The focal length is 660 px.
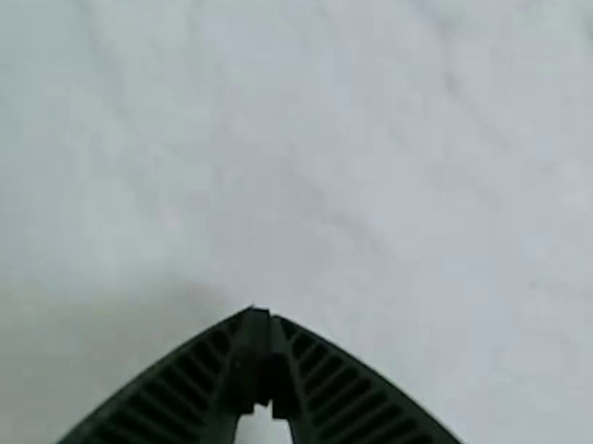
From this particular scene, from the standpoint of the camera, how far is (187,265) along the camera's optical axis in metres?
0.144

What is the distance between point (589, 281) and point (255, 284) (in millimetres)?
70

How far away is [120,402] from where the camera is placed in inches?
3.92

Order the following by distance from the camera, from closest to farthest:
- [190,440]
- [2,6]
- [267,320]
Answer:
[190,440], [267,320], [2,6]

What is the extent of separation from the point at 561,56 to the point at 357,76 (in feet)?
0.147

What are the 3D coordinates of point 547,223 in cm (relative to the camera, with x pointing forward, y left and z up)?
(14.0, -5.3, 0.0)

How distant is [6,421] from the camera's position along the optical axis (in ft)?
0.461

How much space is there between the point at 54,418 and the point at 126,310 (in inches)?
1.06

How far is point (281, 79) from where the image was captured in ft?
0.490

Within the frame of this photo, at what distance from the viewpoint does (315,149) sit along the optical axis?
0.146m

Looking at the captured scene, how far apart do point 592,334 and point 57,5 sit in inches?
5.51

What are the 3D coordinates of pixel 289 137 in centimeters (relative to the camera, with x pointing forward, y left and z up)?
(14.7, 0.2, 1.9)

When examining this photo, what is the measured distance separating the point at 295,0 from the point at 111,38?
0.043m

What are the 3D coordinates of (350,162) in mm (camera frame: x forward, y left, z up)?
(145, -12, 13)

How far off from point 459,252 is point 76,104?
0.092 meters

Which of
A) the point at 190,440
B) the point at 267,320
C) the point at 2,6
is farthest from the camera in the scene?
the point at 2,6

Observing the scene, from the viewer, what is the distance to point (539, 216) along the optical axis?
0.140 m

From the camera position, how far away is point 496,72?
5.76 inches

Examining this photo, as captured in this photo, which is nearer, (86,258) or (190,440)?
(190,440)

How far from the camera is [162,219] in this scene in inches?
5.74

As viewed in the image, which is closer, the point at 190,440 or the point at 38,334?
the point at 190,440

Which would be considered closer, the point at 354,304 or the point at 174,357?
the point at 174,357

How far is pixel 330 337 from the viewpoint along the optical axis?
0.457 ft
